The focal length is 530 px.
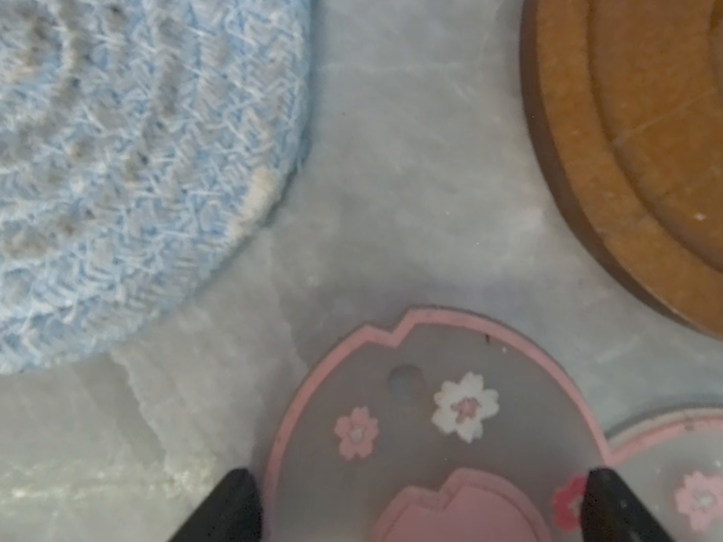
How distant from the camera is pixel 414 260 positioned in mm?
103

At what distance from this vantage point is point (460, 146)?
0.100 meters

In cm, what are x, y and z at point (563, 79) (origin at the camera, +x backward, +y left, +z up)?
(-8.7, -3.6, 3.2)

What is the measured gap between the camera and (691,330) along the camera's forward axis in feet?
0.334

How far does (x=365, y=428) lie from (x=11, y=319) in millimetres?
65

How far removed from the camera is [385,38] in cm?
9.9

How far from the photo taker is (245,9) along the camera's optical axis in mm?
94

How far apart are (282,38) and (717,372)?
0.344 feet

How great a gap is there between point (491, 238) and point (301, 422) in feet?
0.160

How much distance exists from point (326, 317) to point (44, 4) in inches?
2.84

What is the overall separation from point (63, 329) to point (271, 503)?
0.155ft

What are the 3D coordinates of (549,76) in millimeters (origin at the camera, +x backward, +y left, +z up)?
(-87, -34, 32)

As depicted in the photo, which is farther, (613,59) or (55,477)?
(55,477)

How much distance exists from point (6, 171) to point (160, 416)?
4.9cm

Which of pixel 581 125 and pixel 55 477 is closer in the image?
pixel 581 125

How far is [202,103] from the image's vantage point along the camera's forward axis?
9.6 centimetres

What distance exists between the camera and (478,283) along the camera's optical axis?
103 mm

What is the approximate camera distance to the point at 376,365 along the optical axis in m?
0.105

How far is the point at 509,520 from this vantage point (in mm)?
107

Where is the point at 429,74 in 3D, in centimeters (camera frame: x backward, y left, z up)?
(-9.9, -1.4, 3.6)
